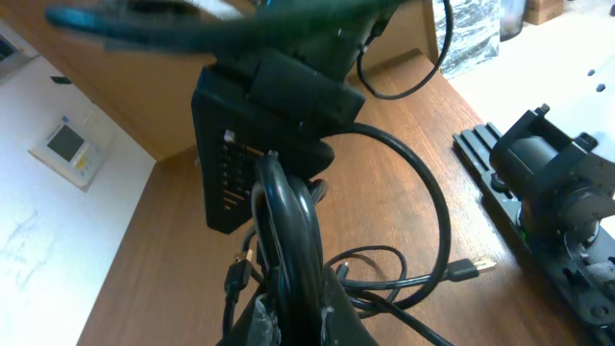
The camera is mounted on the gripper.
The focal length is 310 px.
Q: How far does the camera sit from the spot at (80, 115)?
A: About 29.3 inches.
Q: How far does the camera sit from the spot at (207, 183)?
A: About 6.1 inches.
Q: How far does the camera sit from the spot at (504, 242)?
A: About 15.0 inches.
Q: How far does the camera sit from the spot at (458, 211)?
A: About 17.0 inches.
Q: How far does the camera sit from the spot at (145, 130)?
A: About 34.7 inches.
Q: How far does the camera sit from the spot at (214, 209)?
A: About 6.5 inches.
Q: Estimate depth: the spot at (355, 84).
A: Roughly 30.4 inches from the viewpoint.
